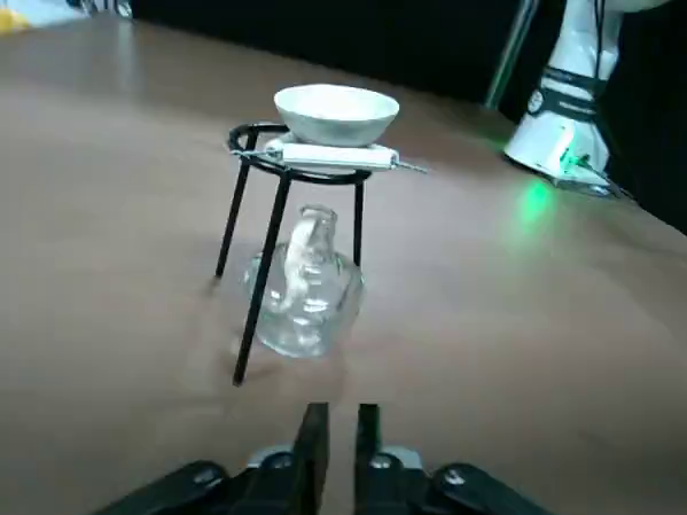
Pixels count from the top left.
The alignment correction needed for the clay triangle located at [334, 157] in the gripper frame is 1.1 centimetres to the left and 10.4 centimetres up.
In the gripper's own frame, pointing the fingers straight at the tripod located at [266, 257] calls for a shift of 4.7 centimetres to the left and 5.3 centimetres up.
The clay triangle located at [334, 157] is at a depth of 22.5 centimetres.
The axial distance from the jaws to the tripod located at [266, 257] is 8.3 centimetres.
